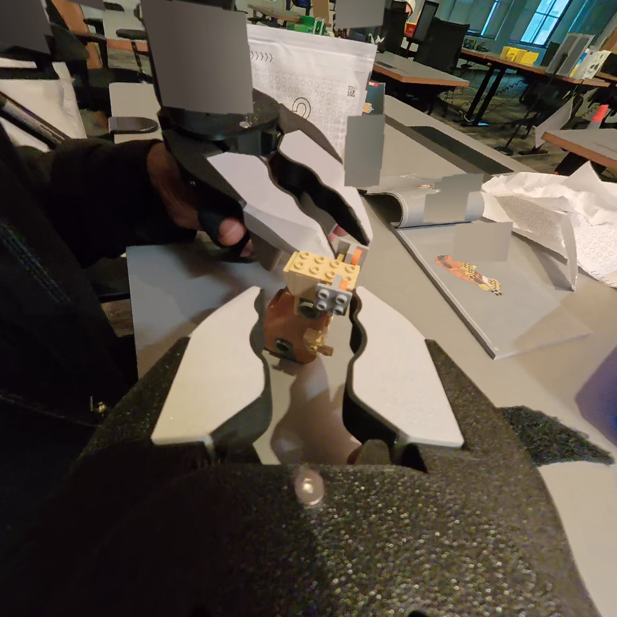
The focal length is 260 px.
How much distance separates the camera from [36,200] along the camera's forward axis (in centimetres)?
22.1

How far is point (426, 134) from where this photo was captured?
60.9 cm

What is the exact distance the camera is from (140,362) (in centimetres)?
18.3

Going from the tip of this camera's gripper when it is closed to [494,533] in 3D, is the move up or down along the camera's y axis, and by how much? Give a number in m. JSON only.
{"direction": "down", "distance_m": 0.048}

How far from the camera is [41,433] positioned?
0.10m

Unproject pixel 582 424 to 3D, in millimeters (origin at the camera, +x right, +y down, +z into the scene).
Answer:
(205, 87, 194)

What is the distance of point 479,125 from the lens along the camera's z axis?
157.16 inches

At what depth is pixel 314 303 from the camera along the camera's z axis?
0.13 m

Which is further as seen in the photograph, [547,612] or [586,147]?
[586,147]

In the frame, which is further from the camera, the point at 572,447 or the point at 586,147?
the point at 586,147

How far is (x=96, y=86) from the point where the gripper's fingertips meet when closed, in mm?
2284

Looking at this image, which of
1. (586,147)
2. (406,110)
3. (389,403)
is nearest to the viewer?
(389,403)

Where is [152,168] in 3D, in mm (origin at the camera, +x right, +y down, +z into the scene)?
(-121, -109, 201)

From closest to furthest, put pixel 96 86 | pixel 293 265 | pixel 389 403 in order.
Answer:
pixel 389 403, pixel 293 265, pixel 96 86

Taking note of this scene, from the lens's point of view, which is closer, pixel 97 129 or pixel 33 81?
pixel 33 81

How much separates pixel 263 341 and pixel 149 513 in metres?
0.06

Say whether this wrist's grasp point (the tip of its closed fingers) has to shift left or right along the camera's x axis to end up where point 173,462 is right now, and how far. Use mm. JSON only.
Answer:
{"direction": "left", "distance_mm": 30}

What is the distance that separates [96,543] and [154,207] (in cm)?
24.8

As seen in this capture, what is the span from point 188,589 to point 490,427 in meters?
0.07

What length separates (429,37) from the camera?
8.577 feet

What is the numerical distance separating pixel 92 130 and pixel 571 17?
7.76 meters

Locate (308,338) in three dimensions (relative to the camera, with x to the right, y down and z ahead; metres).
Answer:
(0.000, 0.018, 0.153)

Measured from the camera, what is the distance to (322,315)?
143 mm

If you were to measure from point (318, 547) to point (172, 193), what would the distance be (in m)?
0.23

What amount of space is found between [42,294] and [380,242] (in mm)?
290

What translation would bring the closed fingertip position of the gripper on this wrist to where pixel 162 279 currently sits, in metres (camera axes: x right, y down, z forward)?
(-0.131, -0.016, 0.088)

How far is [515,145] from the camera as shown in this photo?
3.56m
